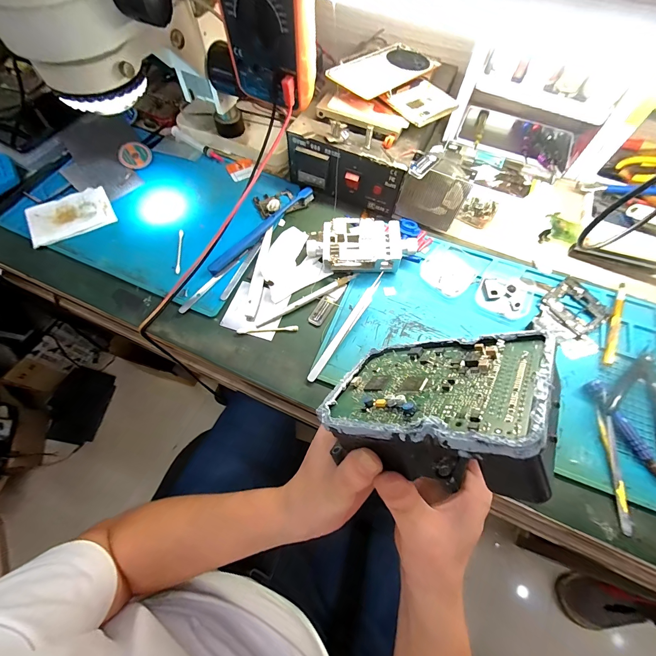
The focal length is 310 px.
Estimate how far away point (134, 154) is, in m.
0.470
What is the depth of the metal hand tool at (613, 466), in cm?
30.8
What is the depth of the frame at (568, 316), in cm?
38.7
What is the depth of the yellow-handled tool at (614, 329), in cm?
37.5
